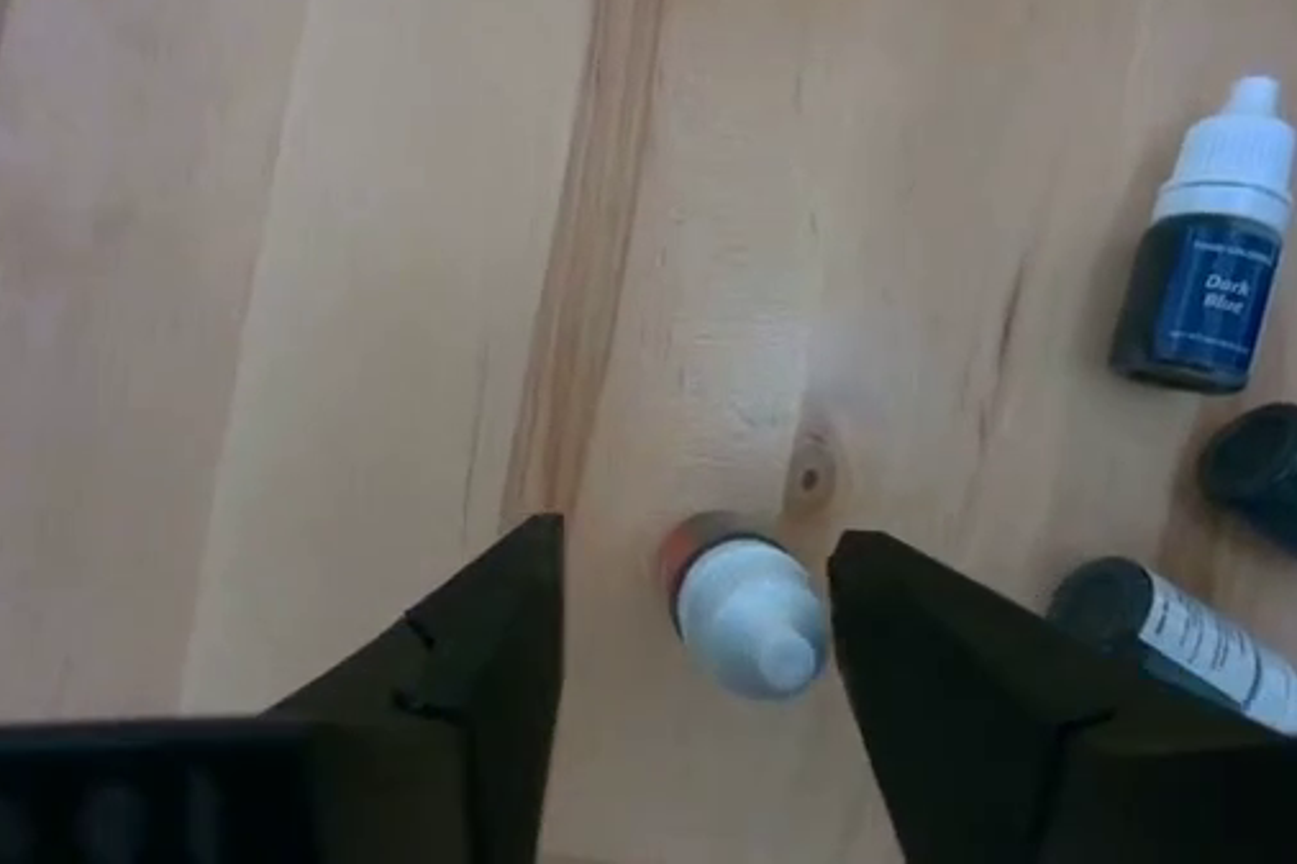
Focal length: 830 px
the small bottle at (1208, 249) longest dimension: 49 mm
